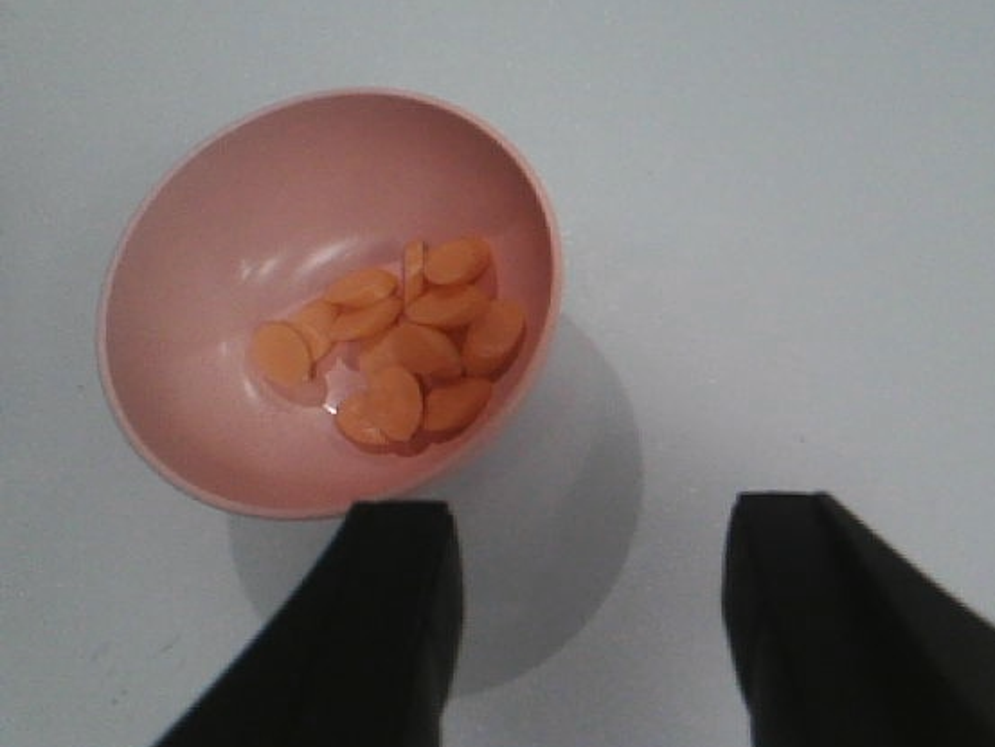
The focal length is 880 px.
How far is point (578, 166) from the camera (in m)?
0.331
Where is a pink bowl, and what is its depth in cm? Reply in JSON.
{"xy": [313, 189], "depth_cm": 29.3}
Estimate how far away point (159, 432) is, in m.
0.253
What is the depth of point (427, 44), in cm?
36.1
